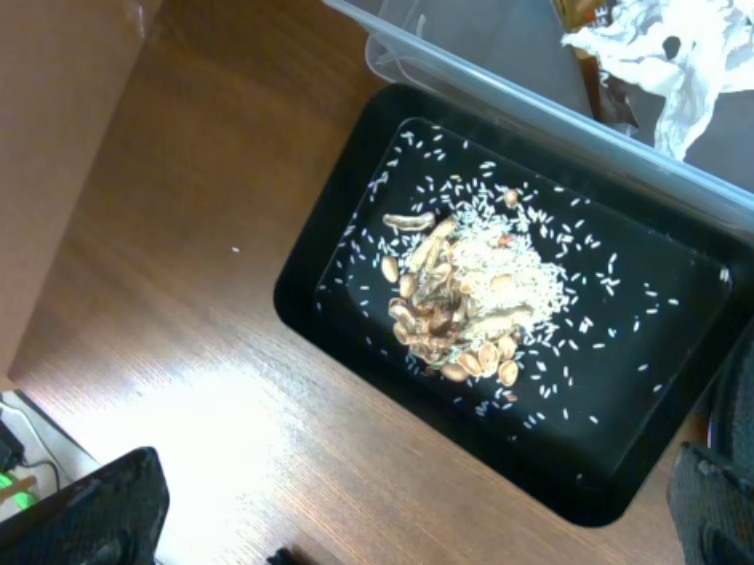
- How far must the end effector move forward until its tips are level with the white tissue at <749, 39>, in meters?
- Approximately 0.241 m.
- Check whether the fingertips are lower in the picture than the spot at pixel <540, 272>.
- Yes.
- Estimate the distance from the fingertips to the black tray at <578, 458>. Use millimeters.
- Looks like 278 mm.
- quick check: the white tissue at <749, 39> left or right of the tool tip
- I'd say right.
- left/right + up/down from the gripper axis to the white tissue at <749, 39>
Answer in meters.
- The gripper should go 0.178 m right and 0.072 m up.
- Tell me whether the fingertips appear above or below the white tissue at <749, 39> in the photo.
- In the photo, the fingertips are below the white tissue at <749, 39>.
